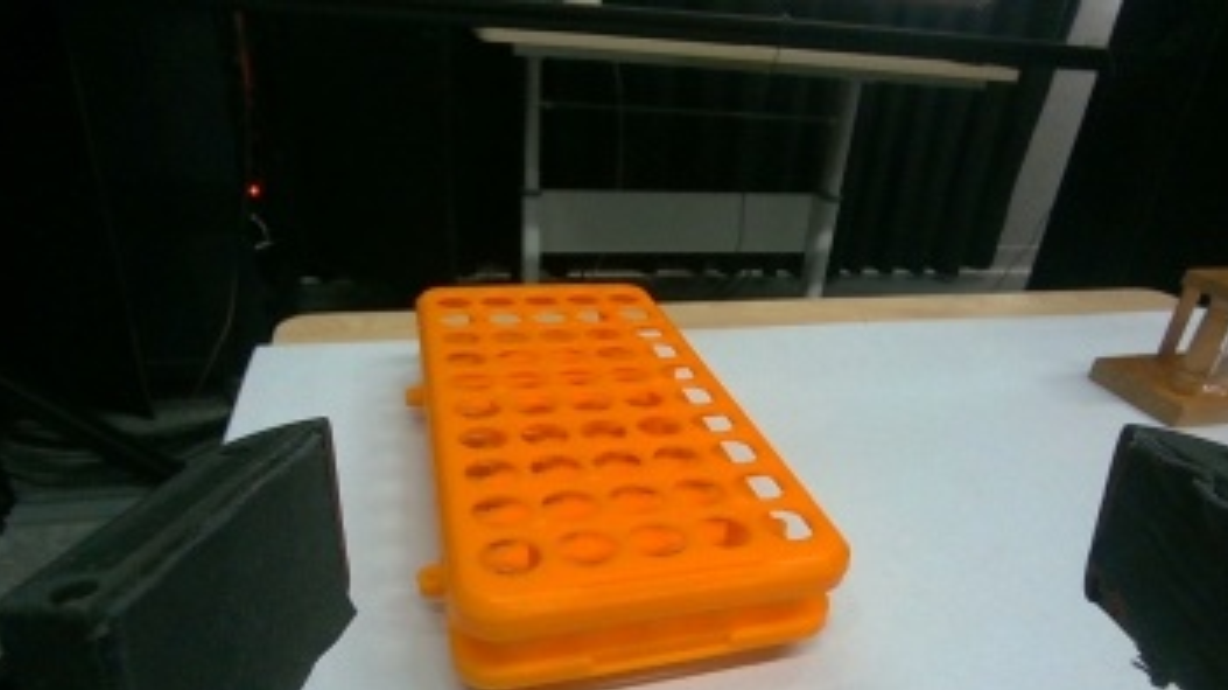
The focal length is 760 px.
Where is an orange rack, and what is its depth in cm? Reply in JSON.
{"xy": [610, 474], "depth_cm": 27.2}
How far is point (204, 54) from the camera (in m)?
1.193
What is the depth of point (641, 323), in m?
0.388
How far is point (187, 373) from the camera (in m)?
1.351
